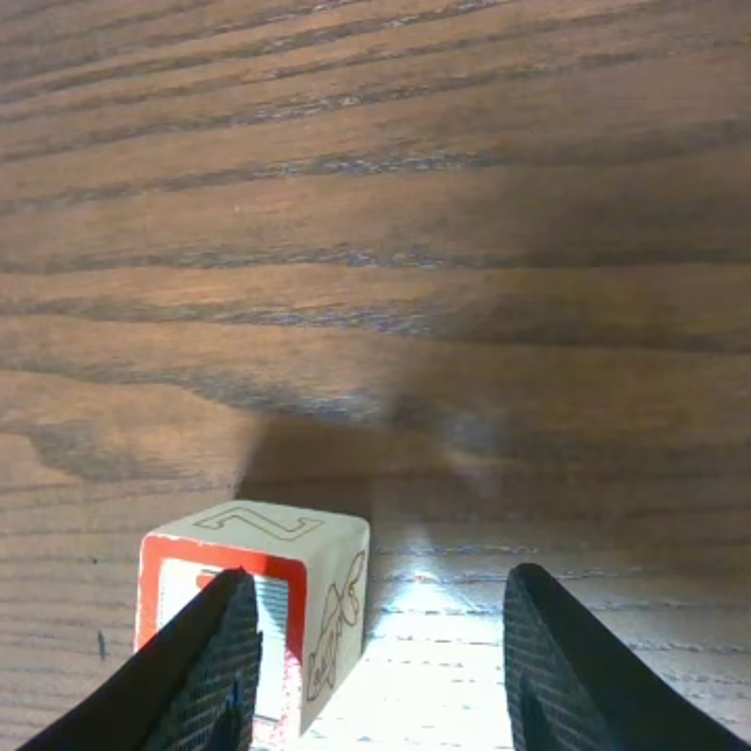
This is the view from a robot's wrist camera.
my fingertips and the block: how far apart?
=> approx 16 millimetres
